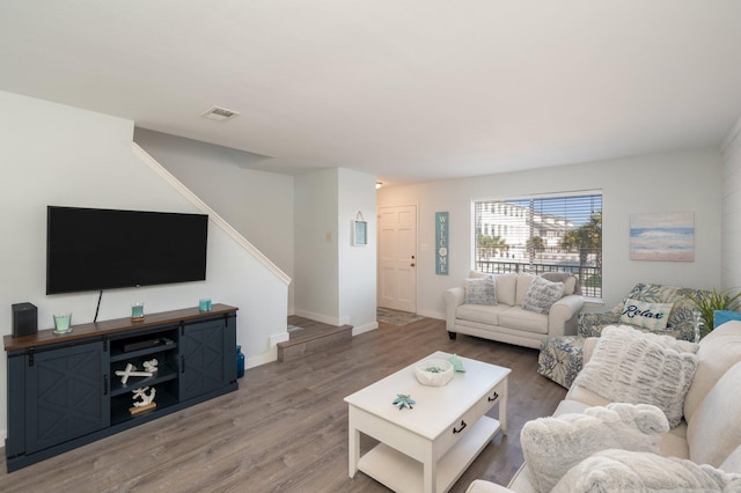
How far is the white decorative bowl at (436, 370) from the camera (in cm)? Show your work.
Endpoints: (413, 372), (454, 372)
True span ~ 28.0 cm
Span in the image = 454 - 413 = 41 px
Focal length ~ 330 px
Depth = focal length * true span / span in the image = 330 * 28.0 / 41 = 225.4 cm
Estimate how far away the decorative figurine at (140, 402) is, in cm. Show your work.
Endpoints: (142, 387), (142, 412)
True span ~ 20.6 cm
Span in the image = 412 - 387 = 25 px
Depth = focal length * true span / span in the image = 330 * 20.6 / 25 = 271.9 cm
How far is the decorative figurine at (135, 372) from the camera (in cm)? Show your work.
Endpoints: (116, 375), (158, 361)
True span ~ 36.2 cm
Span in the image = sqrt((158 - 116)**2 + (375 - 361)**2) = 44 px
Depth = focal length * true span / span in the image = 330 * 36.2 / 44 = 271.5 cm
